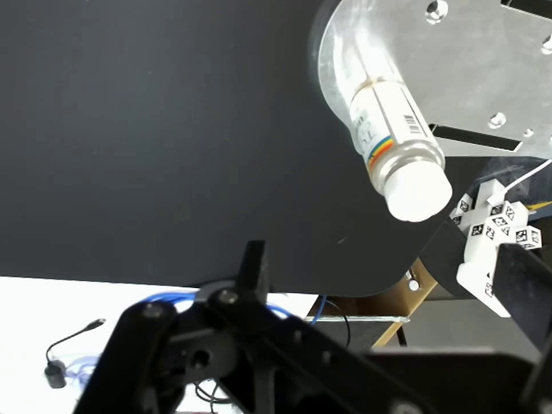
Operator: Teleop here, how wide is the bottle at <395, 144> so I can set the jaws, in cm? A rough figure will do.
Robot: It's about 5 centimeters across.
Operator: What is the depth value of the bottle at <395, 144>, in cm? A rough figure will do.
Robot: Roughly 27 centimeters from the viewpoint.
